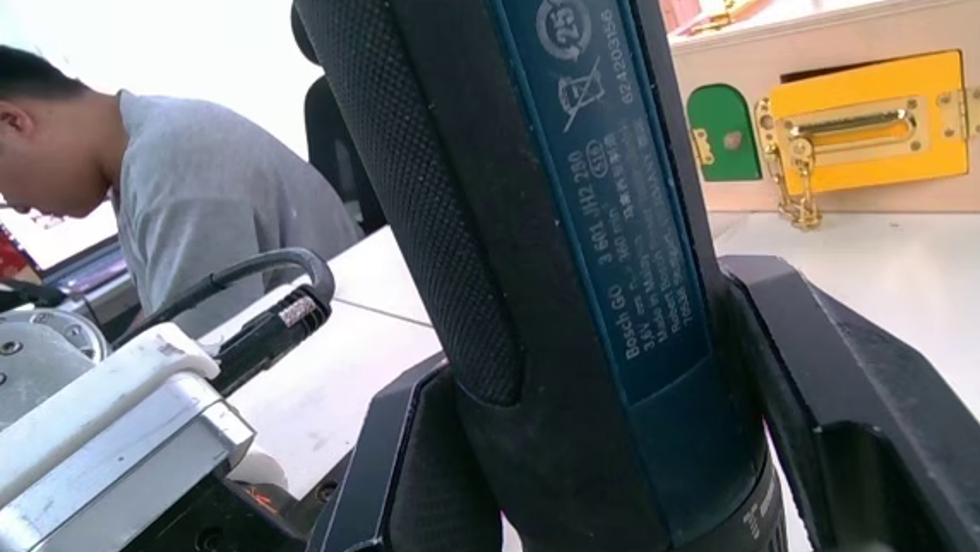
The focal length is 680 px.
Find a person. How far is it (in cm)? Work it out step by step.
Location: (172, 199)
Opposite edges: (138, 295), (193, 99)
Apparent span = √((193 − 138)² + (295 − 99)²) = 204 px
Physical span ≈ 27.2 cm
Distance = focal length × physical span / apparent span = 680 × 27.2 / 204 = 90.7 cm
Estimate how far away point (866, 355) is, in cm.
6.3
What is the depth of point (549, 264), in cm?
6.2
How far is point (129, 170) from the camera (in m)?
0.85
